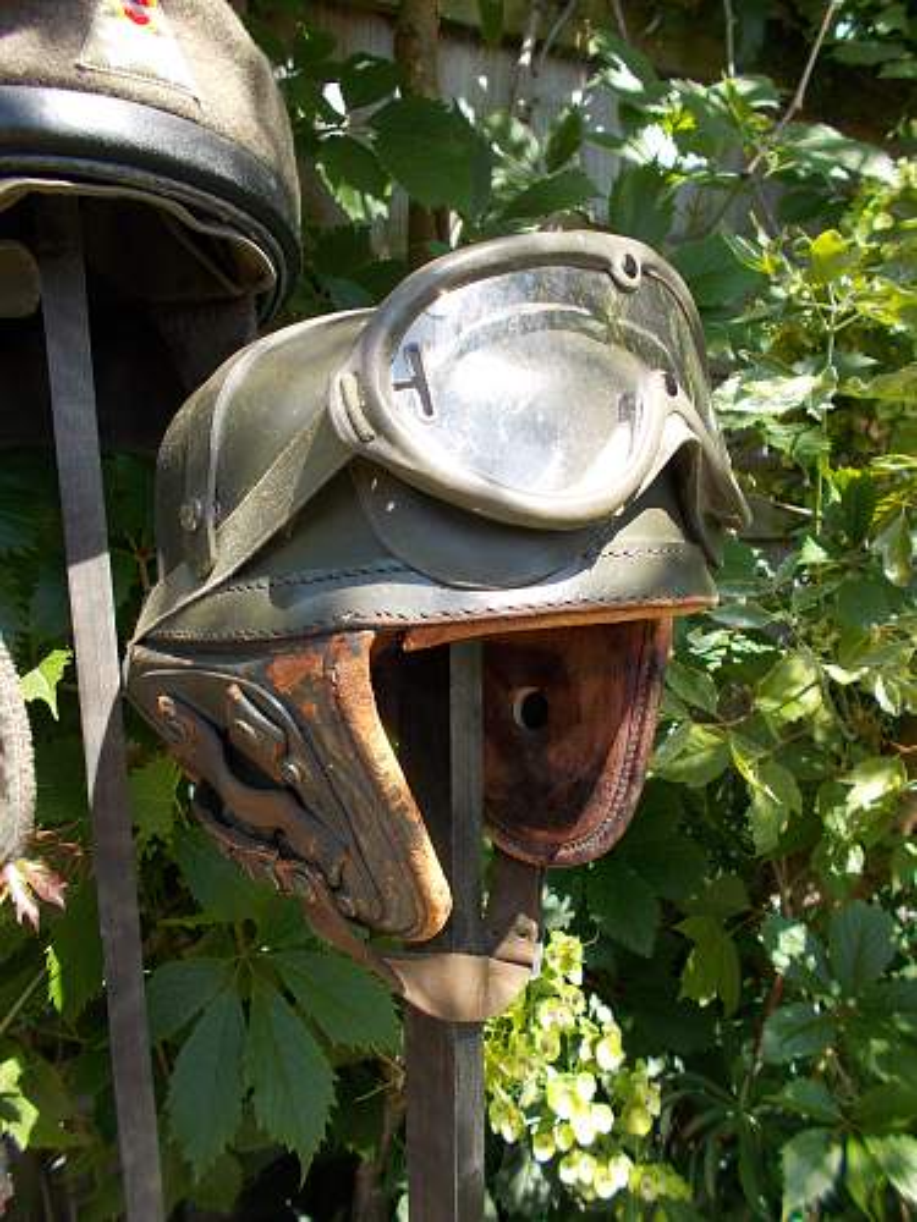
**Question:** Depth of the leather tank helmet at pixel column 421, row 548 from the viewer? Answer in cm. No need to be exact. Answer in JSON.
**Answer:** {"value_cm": 71}

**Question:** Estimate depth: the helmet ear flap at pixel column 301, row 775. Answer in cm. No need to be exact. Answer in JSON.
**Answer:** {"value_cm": 75}

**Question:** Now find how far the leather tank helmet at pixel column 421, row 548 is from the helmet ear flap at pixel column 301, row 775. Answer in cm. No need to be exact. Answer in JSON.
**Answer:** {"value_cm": 12}

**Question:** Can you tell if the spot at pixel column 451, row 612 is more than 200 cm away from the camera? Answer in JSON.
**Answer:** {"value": false}

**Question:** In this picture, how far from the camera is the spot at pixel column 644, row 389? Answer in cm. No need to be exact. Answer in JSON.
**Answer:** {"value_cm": 74}

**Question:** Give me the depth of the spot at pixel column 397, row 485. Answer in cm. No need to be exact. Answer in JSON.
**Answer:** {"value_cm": 72}

